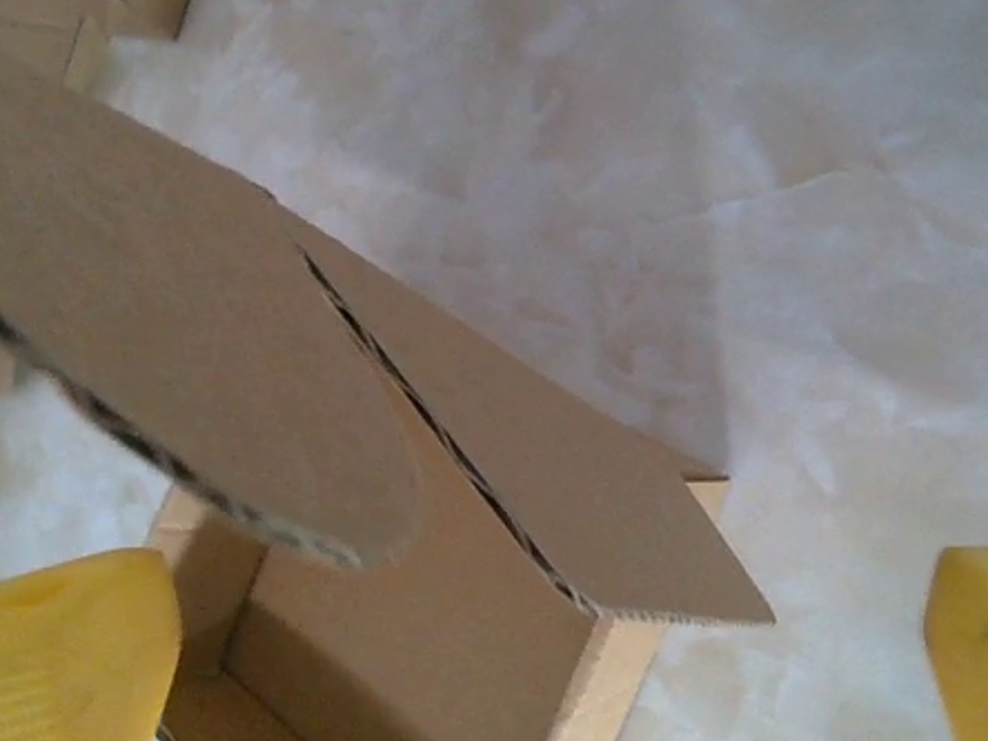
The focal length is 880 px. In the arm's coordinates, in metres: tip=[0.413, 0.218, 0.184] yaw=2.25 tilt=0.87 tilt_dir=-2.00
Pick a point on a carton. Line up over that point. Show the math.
Carton: pixel (437, 564)
Spot straight below the gripper: (842, 556)
Gap right in the image ~ -0.131 m
Gap up in the image ~ -0.003 m
Image right, in the arm's axes = (cos(yaw), sin(yaw)) = (cos(2.25), sin(2.25)) = (-0.628, 0.778)
Image up, in the arm's axes = (-sin(yaw), cos(yaw)) = (-0.778, -0.628)
Move = gap right * image right + gap up * image up = -0.131 * (-0.628, 0.778) + (-0.003) * (-0.778, -0.628) = (0.085, -0.100) m
New position = tip + move = (0.413, 0.218) + (0.085, -0.100) = (0.498, 0.118) m
Distance to move = sqrt(0.085**2 + (-0.100)**2) = 0.131 m
Lined up to begin with (within 0.02 m)? 0.131 >= 0.02, so no
